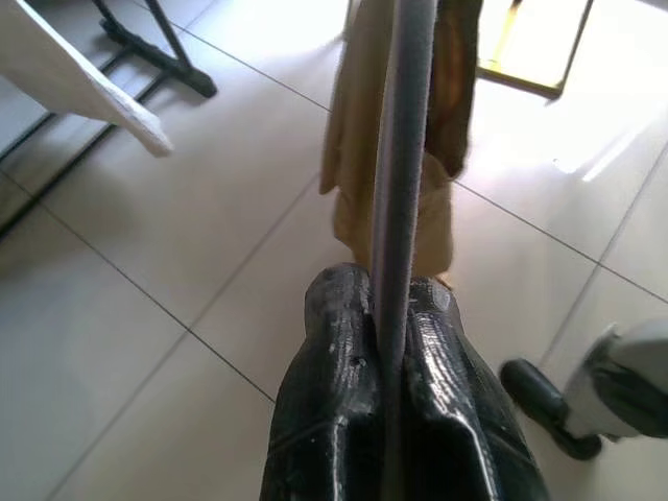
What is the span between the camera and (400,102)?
6.5 cm

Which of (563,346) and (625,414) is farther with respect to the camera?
(563,346)

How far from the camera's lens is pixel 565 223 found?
0.85m

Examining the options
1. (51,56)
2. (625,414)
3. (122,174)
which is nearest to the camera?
(625,414)

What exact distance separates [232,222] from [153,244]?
171 mm

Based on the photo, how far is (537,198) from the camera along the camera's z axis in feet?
2.85

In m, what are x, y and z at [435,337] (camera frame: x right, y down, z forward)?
(0.016, 0.014, 0.067)

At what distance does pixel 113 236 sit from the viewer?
892mm

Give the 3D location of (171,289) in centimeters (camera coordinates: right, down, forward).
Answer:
(-33.0, 7.7, 84.4)

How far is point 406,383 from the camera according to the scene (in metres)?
0.06

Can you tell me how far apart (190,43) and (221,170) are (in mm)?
402

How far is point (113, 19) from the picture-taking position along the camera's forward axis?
3.413 ft

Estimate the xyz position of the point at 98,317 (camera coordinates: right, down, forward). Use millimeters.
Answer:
(-478, 134, 842)

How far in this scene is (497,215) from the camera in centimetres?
86.3

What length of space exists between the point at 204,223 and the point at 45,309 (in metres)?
0.37

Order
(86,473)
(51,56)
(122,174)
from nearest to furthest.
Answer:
(51,56), (86,473), (122,174)

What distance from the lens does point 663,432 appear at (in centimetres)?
40.1

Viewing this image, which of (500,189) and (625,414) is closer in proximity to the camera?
(625,414)

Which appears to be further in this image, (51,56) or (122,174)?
(122,174)

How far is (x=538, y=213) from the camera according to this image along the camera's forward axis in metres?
0.86

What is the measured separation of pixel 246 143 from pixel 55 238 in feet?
1.52

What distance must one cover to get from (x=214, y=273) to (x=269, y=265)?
0.371ft

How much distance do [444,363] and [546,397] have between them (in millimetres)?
740
